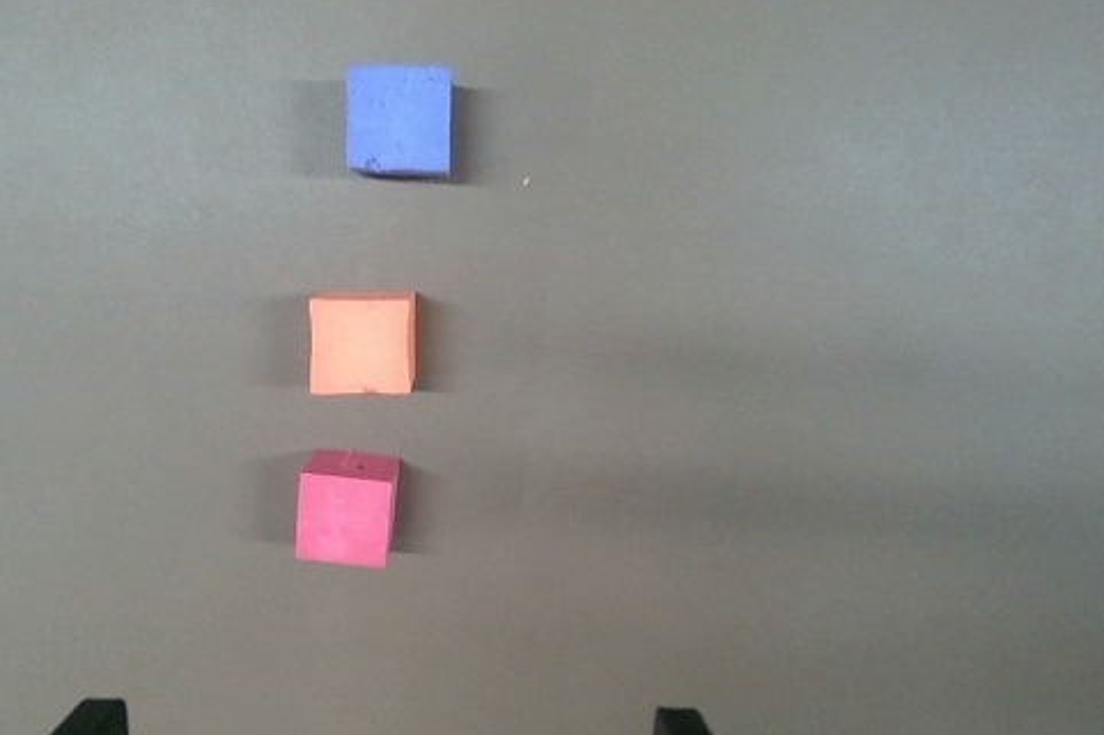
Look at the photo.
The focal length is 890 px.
Input: To push the orange block at pixel column 363, row 341 off the farther of the photo's left and right edges, which side of it do I poke, right or left?
Output: left
Input: If the photo were read like a map with north at the top, which of the purple-blue cube at pixel column 402, row 120 or the orange block at pixel column 363, row 341 would be further south?
Output: the orange block
Input: In a y-up frame laid over the photo, is the y component of the offset vector from the purple-blue cube at pixel column 402, row 120 toward the pinkish-red cube at pixel column 350, row 508 negative or positive?
Output: negative
Input: If a banner gradually covered the image from the bottom up, which of the orange block at pixel column 363, row 341 or the pinkish-red cube at pixel column 350, row 508 would be hidden first?
Output: the pinkish-red cube
